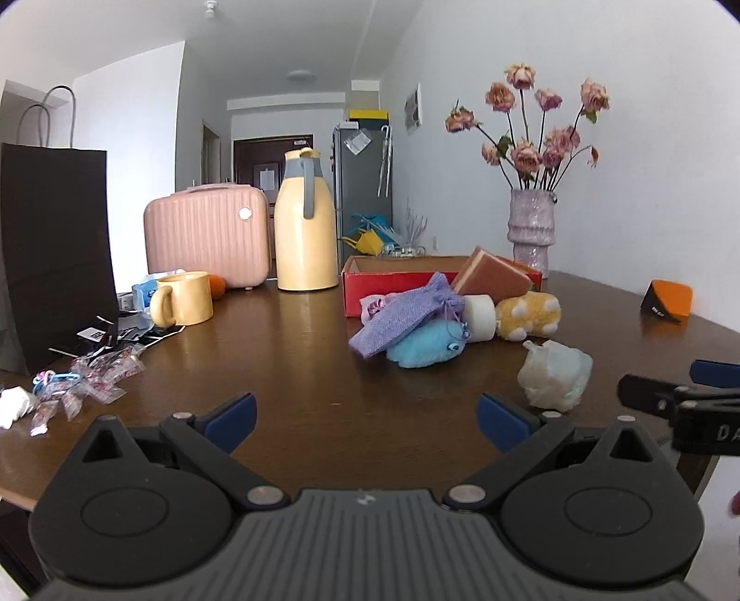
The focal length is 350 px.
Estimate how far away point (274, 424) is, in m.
0.265
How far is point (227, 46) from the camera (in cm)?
243.3
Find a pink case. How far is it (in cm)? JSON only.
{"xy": [212, 228], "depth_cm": 70.4}
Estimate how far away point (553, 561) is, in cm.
3.6
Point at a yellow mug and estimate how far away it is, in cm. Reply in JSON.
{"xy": [181, 301], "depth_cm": 50.2}
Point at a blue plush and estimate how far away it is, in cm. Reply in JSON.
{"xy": [435, 341], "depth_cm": 35.2}
